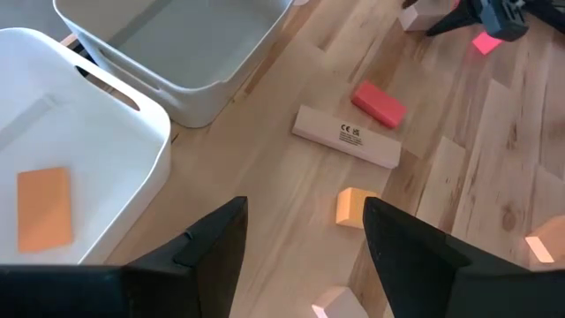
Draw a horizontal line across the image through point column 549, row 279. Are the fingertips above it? Yes.
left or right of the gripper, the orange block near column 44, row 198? Left.
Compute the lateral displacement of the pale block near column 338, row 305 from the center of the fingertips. 32 mm to the right.
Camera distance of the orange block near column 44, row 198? Approximately 215 mm.
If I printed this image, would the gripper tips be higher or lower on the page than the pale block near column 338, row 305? Higher.
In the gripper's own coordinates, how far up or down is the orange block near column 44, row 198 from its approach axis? 44 mm down.
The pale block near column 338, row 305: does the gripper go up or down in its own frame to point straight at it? Down.
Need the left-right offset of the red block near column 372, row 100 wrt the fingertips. 88 mm to the right.
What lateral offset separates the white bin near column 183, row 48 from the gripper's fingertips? 119 mm to the left.
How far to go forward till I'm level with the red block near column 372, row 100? Approximately 233 mm.
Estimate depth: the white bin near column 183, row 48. Approximately 303 mm.
